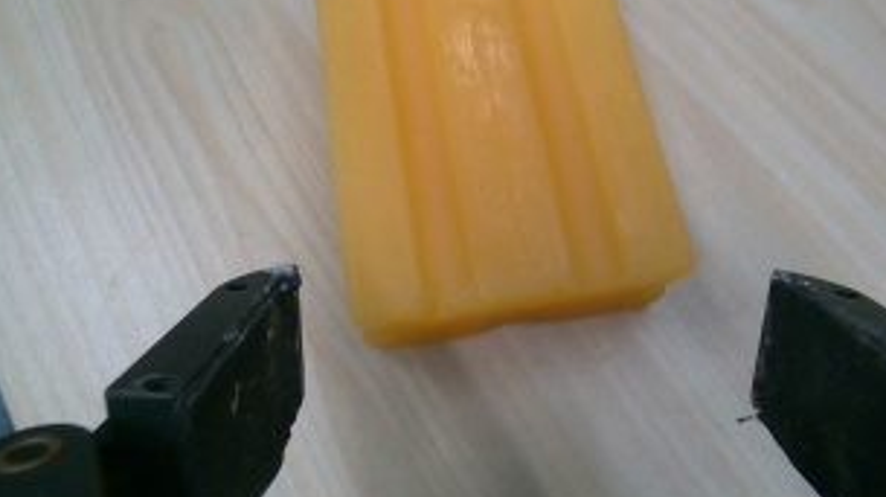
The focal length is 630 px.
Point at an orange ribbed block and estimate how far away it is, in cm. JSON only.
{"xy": [506, 201], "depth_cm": 13.3}
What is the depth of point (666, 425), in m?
0.148
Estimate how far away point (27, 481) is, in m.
0.057
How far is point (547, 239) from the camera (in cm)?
13.1
